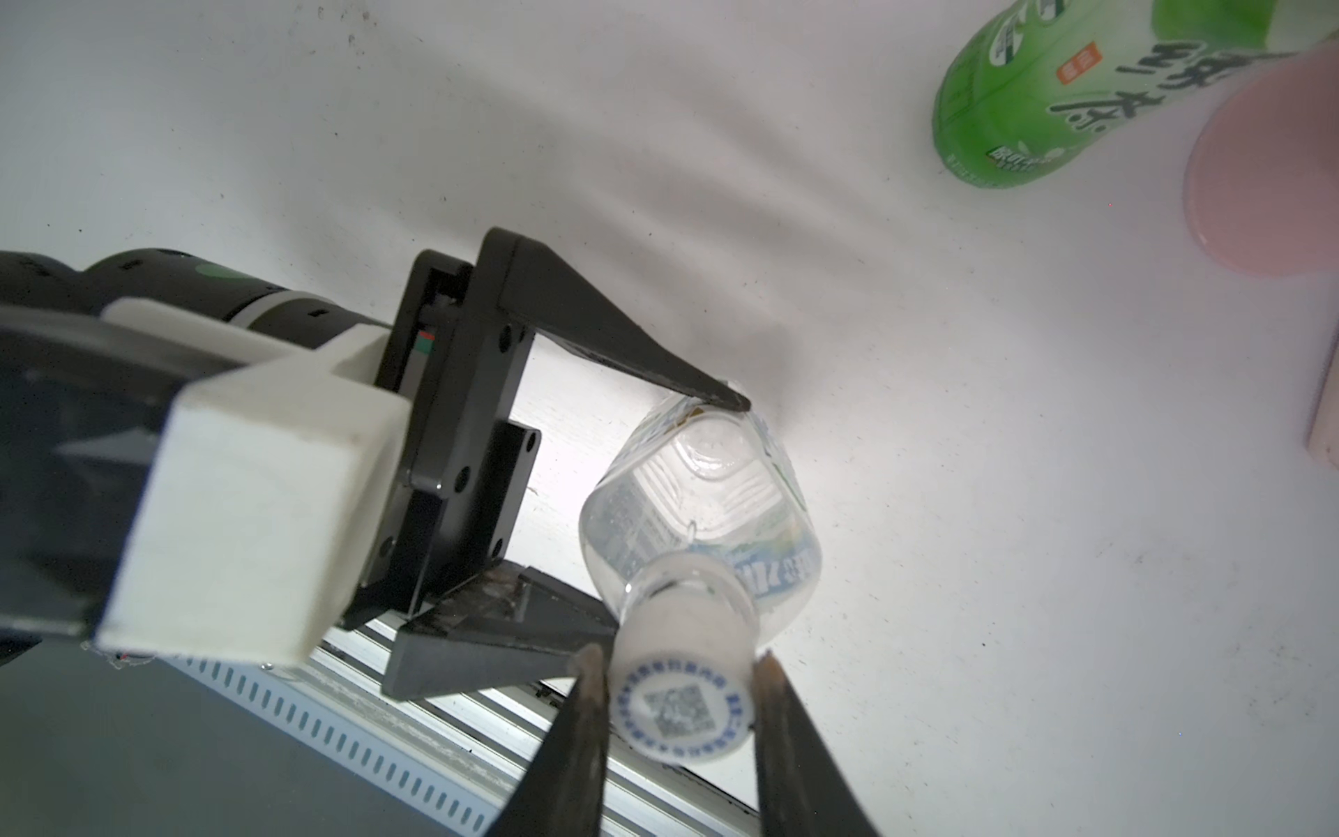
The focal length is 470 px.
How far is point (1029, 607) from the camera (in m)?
0.286
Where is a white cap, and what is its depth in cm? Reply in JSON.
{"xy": [681, 664], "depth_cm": 8.1}
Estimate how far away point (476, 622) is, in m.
0.136
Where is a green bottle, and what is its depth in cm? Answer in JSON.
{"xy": [1067, 68], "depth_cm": 15.6}
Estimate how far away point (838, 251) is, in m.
0.258
